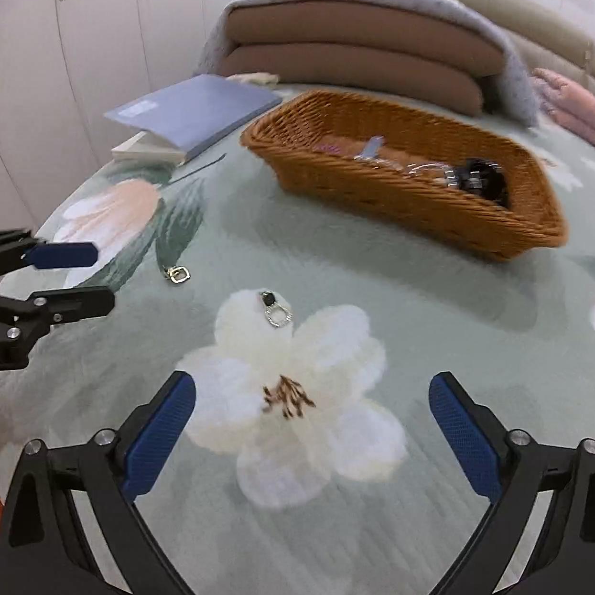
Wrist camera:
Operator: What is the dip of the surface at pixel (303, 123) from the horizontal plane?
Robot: 69 deg
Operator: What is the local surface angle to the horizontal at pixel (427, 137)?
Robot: 70 deg
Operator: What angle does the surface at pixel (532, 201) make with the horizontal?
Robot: 69 deg
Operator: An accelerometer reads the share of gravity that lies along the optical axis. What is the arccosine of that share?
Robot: 35 deg
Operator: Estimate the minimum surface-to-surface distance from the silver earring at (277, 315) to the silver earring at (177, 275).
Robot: 6 centimetres
